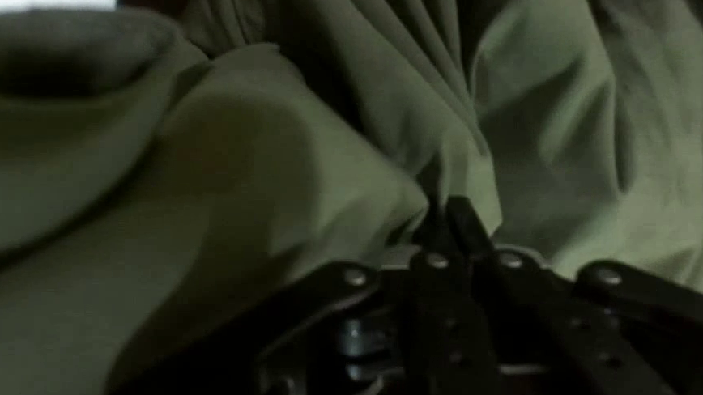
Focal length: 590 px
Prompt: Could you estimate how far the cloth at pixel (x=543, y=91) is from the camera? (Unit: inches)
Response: It's roughly 7.3 in from the lens.

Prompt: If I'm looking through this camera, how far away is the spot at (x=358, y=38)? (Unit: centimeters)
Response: About 16.1 cm.

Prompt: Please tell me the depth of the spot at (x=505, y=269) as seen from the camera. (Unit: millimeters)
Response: 128 mm from the camera.

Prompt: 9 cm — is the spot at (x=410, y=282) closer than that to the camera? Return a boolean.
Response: False

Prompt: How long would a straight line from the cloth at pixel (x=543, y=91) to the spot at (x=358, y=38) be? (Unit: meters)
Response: roughly 0.064 m

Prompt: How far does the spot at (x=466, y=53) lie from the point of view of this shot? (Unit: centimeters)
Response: About 18.3 cm from the camera.

